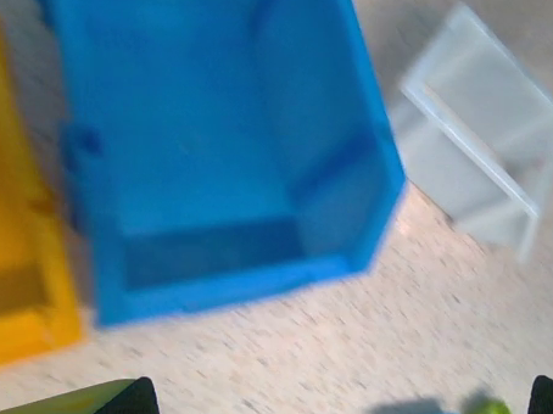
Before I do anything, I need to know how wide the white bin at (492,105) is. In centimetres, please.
approx. 14.7 cm
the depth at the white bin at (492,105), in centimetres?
approx. 42.7 cm
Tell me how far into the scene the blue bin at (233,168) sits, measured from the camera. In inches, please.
approx. 12.7 in
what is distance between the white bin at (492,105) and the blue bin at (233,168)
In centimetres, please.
approx. 24.6 cm
